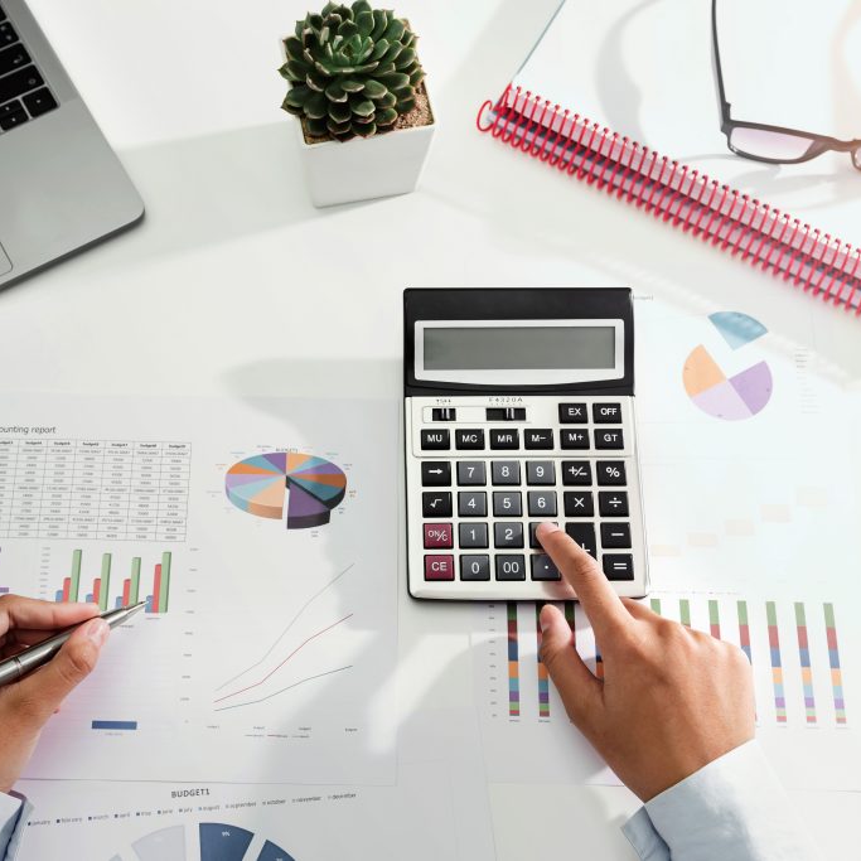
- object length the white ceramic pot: 7 centimeters
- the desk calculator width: 12 centimeters
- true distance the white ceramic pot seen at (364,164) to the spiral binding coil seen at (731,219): 21 centimeters
